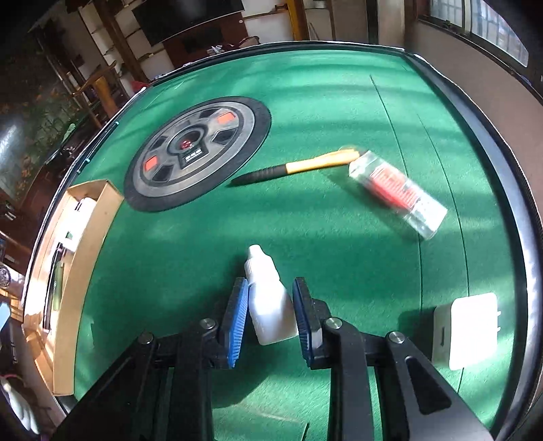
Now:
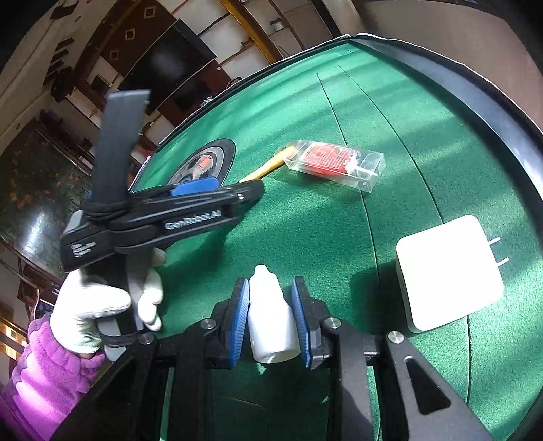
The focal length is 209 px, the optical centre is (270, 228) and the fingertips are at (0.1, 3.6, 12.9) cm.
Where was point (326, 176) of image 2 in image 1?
[391, 205]
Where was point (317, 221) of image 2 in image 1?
[375, 248]
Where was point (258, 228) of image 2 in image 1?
[308, 233]
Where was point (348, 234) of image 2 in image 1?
[403, 273]
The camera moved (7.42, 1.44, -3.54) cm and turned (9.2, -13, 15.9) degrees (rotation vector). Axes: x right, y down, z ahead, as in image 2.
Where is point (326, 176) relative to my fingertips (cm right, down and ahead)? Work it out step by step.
In image 1: (391, 205)
Lens distortion: too large to triangulate
Depth ≈ 15.6 cm
Right of the camera ≈ 4.4 cm
Down from the camera ≈ -4.1 cm
From the fingertips = (right, down, depth) - fingertips = (4.4, -4.1, 15.6) - (0.1, 3.6, 12.9) = (4.3, -7.7, 2.7) cm
Between the fingers? no
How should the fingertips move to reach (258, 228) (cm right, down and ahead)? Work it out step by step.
In image 1: (308, 233)
Lens distortion: small
Without the rotation = (308, 233) rotated by (-9.2, 13, -15.9) degrees = (365, 250)
Shift in x = 365 - 258 = 107 px
Pixels from centre = 365 - 270 = 95 px
Depth = (focal length × move right - pixels from centre × move ahead) / shift = (209 × 7.42 - 95 × (-3.54)) / 107 = (1550.78 - (-336.3)) / 107 = 1887.08 / 107 = 17.6 cm
Right of the camera = (x - centre x) × depth / focal length = (258 - 270) × 17.6 / 209 = -1.0 cm
Down from the camera = (y - centre y) × depth / focal length = (228 - 228) × 17.6 / 209 = 0.0 cm
From the fingertips = (right, down, depth) - fingertips = (-1.0, 0.0, 17.6) - (0.1, 3.6, 12.9) = (-1.1, -3.6, 4.7) cm
Between the fingers? no
